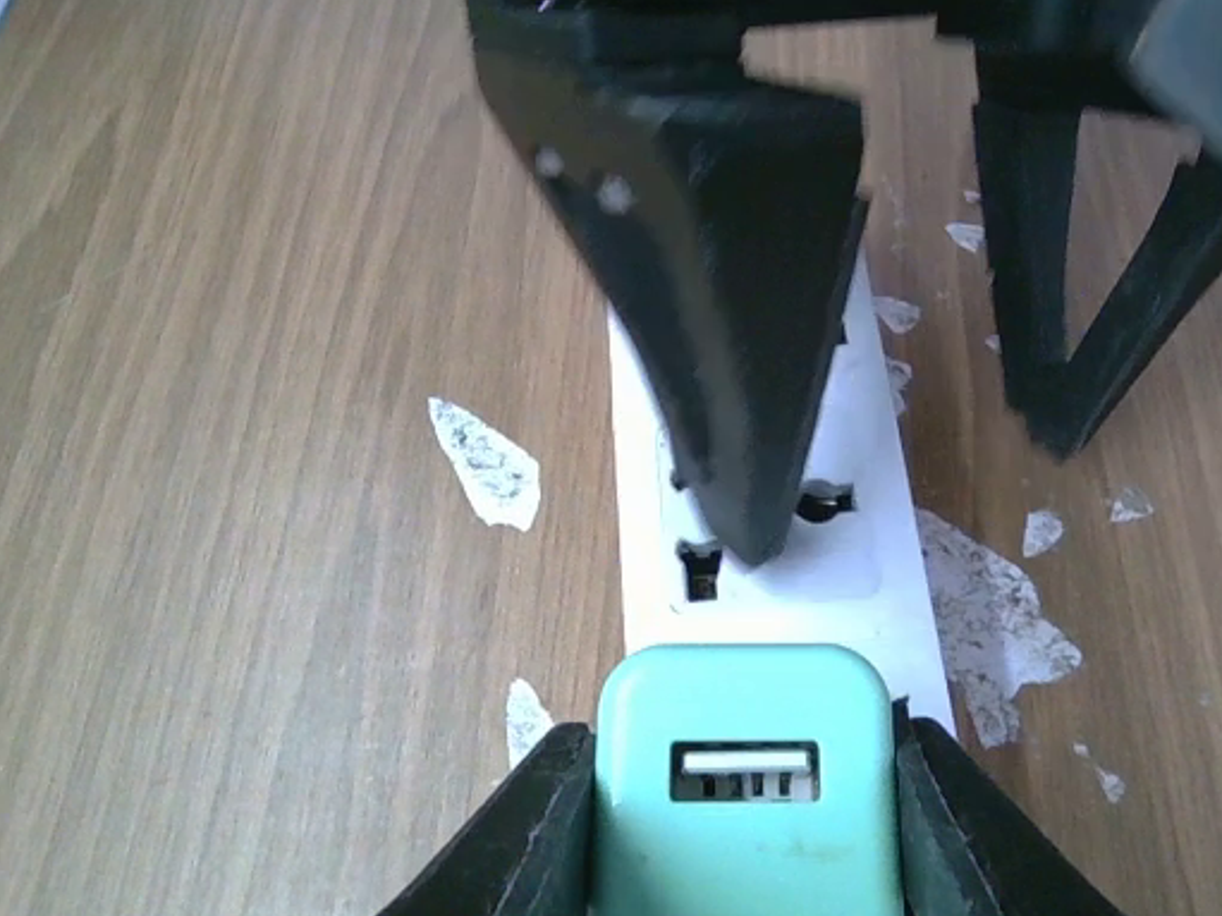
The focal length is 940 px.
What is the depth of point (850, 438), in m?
0.159
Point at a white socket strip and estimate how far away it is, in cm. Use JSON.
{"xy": [845, 582], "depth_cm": 14.8}
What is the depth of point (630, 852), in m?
0.076
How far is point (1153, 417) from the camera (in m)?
0.192
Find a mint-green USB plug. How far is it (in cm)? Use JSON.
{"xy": [744, 902], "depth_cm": 7.4}
